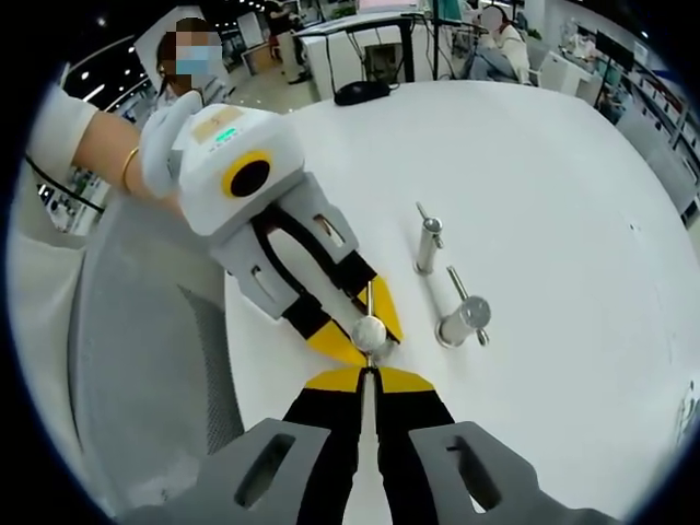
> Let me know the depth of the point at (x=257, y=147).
Approx. 85 millimetres.
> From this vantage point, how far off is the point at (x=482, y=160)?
Approx. 251 millimetres.
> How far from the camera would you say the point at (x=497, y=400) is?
Approx. 140 millimetres.
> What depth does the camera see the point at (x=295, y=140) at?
Approx. 103 millimetres.
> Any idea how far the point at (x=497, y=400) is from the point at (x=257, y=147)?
Approx. 228 millimetres.
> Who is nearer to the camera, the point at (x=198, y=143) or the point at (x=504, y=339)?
The point at (x=198, y=143).
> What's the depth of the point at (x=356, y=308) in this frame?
Approx. 192 millimetres.
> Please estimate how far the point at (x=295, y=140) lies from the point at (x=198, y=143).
Approx. 50 millimetres.
